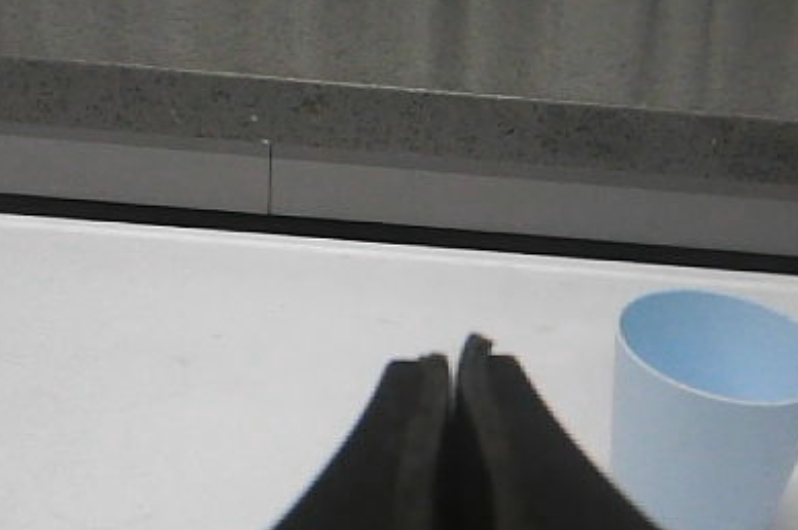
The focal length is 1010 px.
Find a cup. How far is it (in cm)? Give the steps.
Position in the image: (698, 401)
Edges: (616, 383), (795, 460)
Size in the image = √((795 − 616)² + (460 − 383)²) = 195 px
Actual size ≈ 6.5 cm
Distance from the camera = focal length × actual size ÷ size in the image = 1010 × 6.5 ÷ 195 = 33.7 cm
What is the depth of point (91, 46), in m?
0.58
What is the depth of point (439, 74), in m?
0.58
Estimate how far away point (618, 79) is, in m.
0.60
